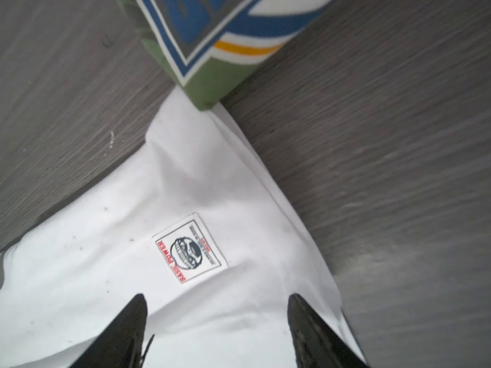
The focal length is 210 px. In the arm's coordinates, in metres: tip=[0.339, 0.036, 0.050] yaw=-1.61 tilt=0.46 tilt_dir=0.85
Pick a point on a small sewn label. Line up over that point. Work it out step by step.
Small sewn label: at (191, 248)
Spot straight below the gripper: (247, 260)
Offset right in the picture ~ -0.038 m
Offset up in the picture ~ 0.002 m
Picture right, in the arm's axes = (cos(yaw), sin(yaw)) = (cos(-1.61), sin(-1.61)) = (-0.039, -0.999)
Picture up, in the arm's axes = (-sin(yaw), cos(yaw)) = (0.999, -0.039)
Move = offset right * picture right + offset up * picture up = -0.038 * (-0.039, -0.999) + 0.002 * (0.999, -0.039) = (0.003, 0.038) m
New position = tip + move = (0.339, 0.036) + (0.003, 0.038) = (0.342, 0.074) m
Distance to move = sqrt(0.003**2 + 0.038**2) = 0.038 m
Lined up before moving (within 0.02 m)? 0.038 >= 0.02, so no
